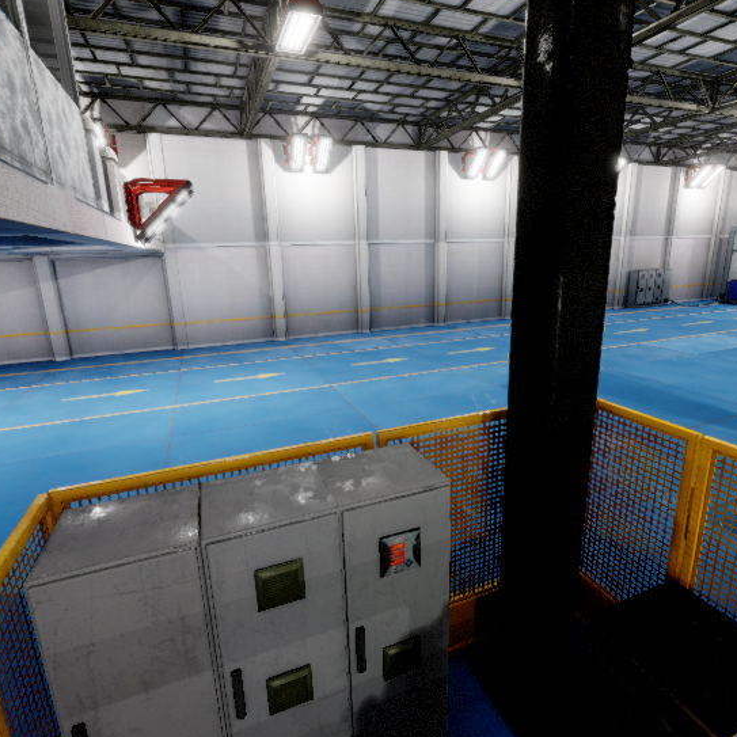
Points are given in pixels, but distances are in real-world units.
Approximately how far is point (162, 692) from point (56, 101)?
17.9 ft

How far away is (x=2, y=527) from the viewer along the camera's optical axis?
610 centimetres

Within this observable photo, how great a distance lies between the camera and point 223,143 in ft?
54.3

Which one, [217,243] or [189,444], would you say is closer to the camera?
[189,444]

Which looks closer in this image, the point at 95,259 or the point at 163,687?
the point at 163,687

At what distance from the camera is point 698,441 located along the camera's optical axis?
2.94m

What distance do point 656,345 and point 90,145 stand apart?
57.5 feet

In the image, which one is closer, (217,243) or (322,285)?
(217,243)

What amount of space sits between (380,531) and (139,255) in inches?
682

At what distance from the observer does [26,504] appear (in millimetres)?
6656

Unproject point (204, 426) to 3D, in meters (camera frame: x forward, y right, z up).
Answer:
(9.45, -3.53, -1.25)

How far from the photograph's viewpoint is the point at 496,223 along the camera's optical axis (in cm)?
2154

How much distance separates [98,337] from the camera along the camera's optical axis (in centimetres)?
1678

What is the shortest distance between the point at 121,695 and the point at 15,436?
9513 millimetres

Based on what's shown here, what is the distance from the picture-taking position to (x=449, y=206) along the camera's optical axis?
20.5 meters

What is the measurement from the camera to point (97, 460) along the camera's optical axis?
8.02m

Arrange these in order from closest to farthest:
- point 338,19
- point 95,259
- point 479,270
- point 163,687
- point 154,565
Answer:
point 154,565, point 163,687, point 338,19, point 95,259, point 479,270

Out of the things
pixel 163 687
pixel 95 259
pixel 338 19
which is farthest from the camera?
pixel 95 259

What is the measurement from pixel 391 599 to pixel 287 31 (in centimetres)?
988

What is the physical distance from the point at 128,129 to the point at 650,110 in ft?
68.9

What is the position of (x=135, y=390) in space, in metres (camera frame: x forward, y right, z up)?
(12.29, -6.53, -0.59)

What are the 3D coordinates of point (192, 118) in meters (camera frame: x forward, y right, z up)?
(16.06, -6.53, 9.29)

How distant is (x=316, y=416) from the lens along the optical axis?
986 centimetres
